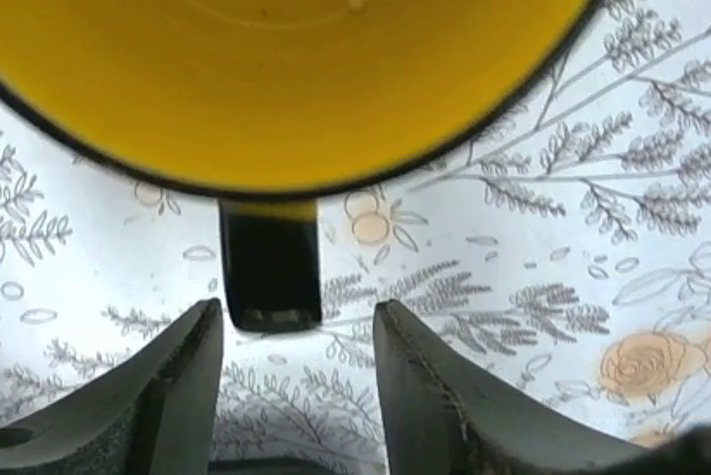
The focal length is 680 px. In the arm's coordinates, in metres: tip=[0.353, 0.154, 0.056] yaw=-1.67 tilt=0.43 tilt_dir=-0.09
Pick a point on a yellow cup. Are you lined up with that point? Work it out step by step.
Yellow cup: at (254, 6)
Going straight down, the gripper lands at: (300, 220)
Gap right in the image ≈ -0.010 m
Gap up in the image ≈ 0.060 m
Image right, in the arm's axes = (cos(yaw), sin(yaw)) = (cos(-1.67), sin(-1.67)) = (-0.099, -0.995)
Image up, in the arm's axes = (-sin(yaw), cos(yaw)) = (0.995, -0.099)
Move = gap right × image right + gap up × image up = -0.010 × (-0.099, -0.995) + 0.060 × (0.995, -0.099) = (0.061, 0.004) m
New position = tip + move = (0.353, 0.154) + (0.061, 0.004) = (0.414, 0.158) m
Length of the move = √(0.061² + 0.004²) = 0.061 m
Lined up (within 0.02 m)? 0.061 ≥ 0.02, so no
